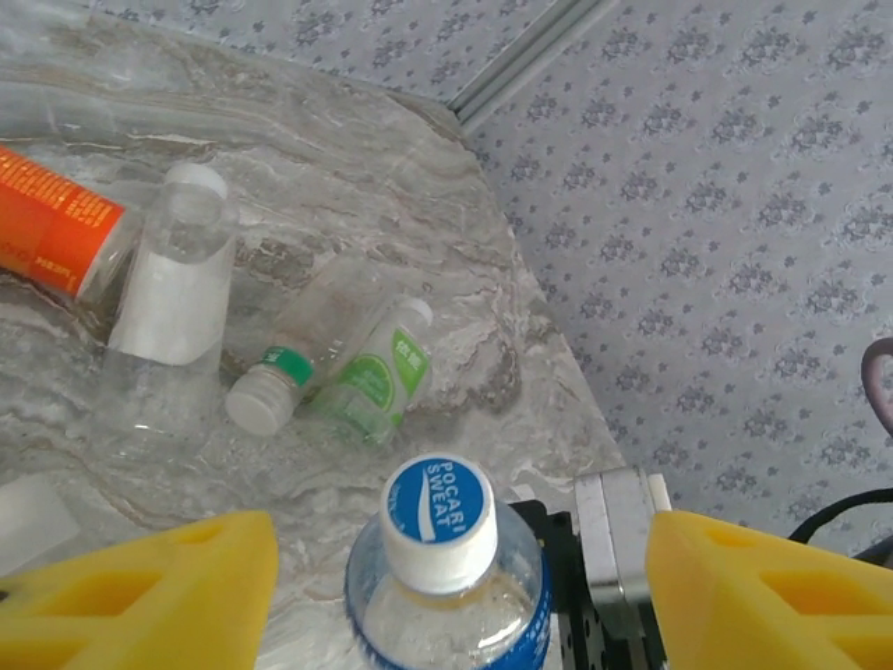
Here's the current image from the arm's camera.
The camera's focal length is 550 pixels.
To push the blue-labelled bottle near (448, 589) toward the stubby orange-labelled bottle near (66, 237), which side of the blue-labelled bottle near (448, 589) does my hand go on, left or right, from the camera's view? right
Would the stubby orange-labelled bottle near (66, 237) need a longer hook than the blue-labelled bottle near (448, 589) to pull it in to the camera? yes
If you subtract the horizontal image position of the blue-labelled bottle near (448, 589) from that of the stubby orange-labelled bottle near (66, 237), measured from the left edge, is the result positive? no
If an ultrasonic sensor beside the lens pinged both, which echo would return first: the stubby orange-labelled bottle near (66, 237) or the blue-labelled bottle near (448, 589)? the blue-labelled bottle
